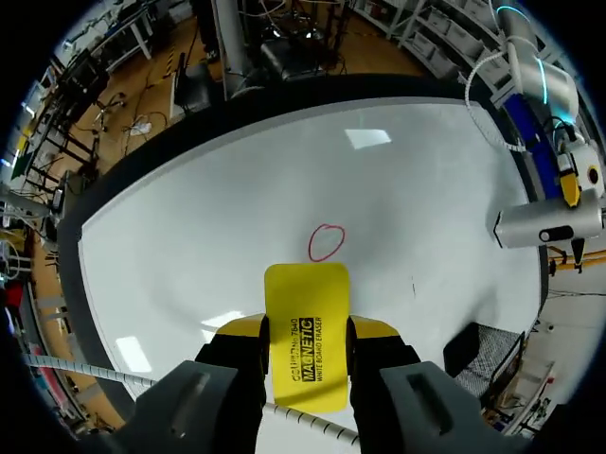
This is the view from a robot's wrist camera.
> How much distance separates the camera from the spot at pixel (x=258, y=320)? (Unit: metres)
0.093m.
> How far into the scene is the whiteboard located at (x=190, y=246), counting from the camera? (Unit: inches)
7.1in.
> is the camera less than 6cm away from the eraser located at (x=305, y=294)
No.
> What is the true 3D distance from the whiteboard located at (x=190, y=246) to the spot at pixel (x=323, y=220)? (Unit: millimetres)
139mm.
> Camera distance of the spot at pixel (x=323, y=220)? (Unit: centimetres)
19.6cm.
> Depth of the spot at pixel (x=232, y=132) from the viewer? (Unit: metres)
0.203m.
